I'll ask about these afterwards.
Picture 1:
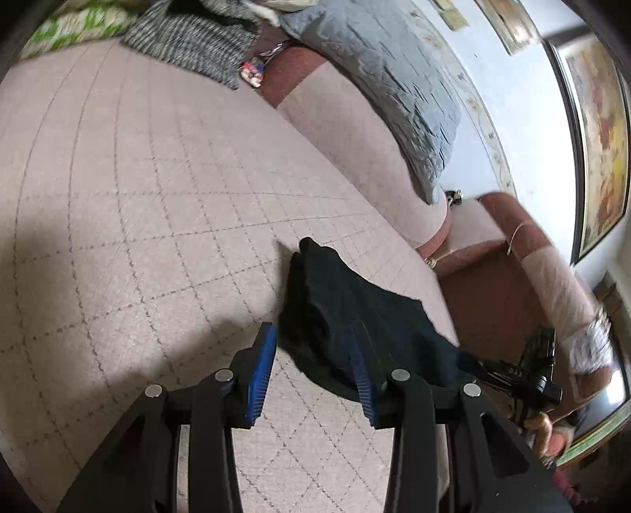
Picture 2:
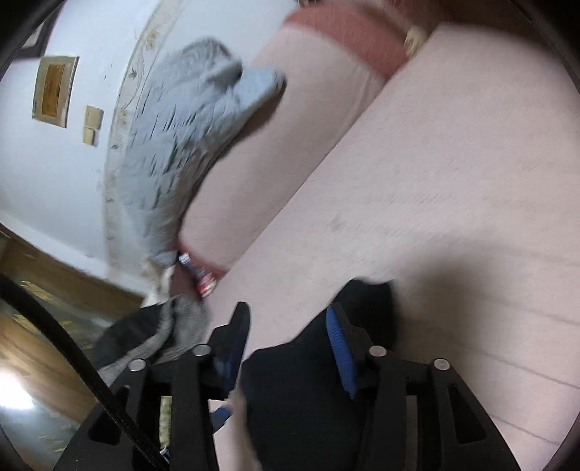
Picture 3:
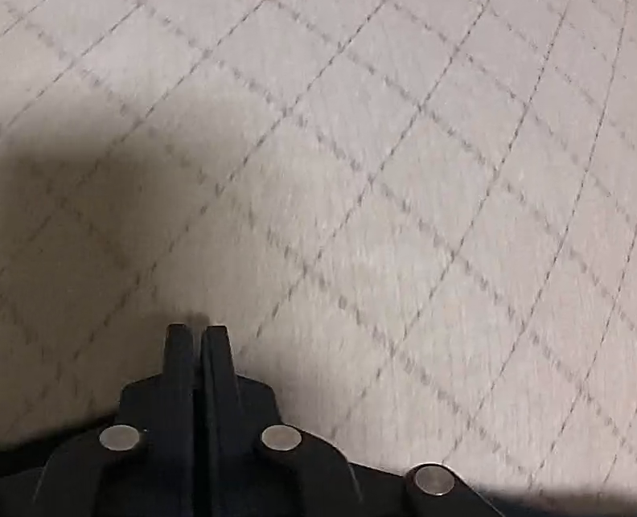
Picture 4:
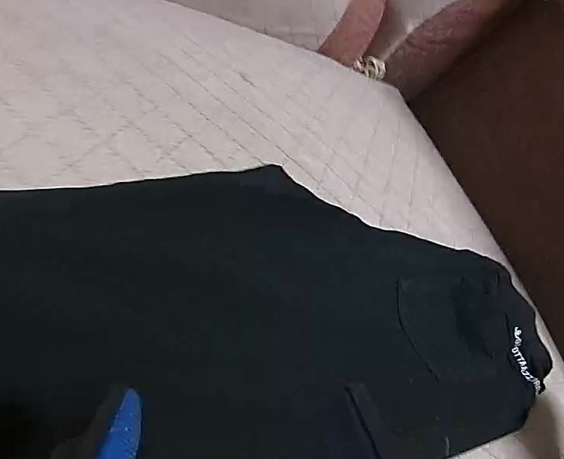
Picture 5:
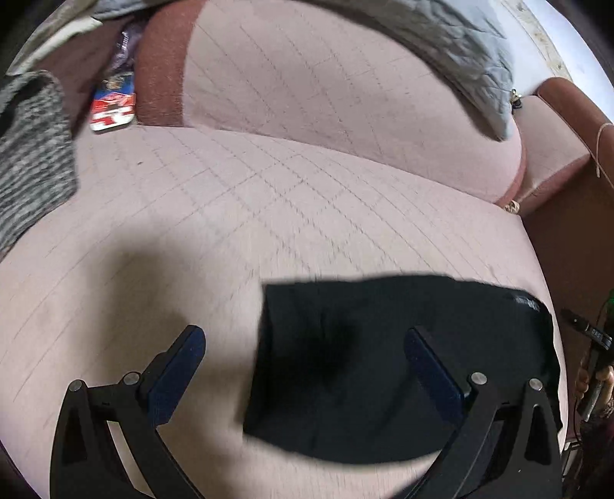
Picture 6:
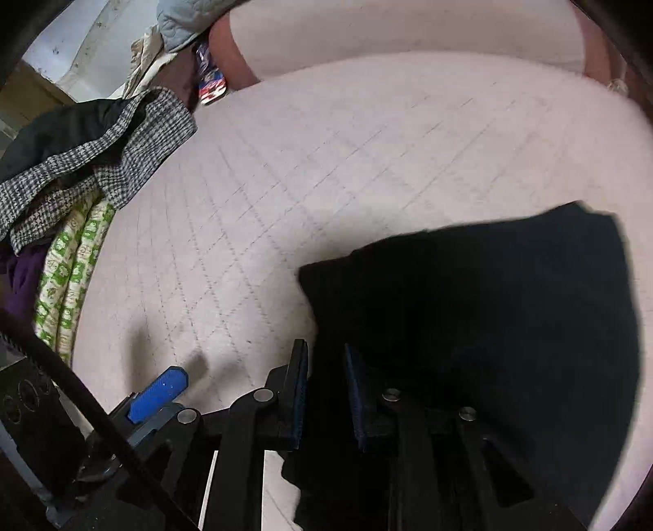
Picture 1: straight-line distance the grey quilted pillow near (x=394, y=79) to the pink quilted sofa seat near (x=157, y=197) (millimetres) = 590
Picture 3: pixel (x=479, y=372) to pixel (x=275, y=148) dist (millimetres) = 79
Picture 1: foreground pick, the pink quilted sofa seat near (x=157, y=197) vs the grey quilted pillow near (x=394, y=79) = pink quilted sofa seat
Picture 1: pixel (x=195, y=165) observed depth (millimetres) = 179
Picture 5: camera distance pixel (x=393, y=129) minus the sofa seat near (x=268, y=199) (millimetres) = 73
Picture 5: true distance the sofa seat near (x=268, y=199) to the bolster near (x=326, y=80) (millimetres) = 169
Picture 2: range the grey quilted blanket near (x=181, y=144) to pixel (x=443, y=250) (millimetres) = 439
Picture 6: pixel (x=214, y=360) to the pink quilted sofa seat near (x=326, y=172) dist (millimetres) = 176
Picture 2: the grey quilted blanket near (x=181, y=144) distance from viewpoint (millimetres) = 360
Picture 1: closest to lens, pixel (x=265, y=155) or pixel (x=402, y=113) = pixel (x=265, y=155)
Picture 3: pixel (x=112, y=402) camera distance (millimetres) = 105
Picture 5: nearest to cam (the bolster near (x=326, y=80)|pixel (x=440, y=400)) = pixel (x=440, y=400)
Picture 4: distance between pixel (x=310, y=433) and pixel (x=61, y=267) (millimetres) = 146
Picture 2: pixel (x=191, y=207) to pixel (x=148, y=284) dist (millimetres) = 366
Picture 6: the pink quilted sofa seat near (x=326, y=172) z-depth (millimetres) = 194
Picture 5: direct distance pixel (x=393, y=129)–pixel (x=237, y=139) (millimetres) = 207
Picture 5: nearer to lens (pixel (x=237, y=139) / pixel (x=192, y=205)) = pixel (x=192, y=205)
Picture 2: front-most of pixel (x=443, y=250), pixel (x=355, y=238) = pixel (x=443, y=250)
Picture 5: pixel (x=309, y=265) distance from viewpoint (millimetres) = 181
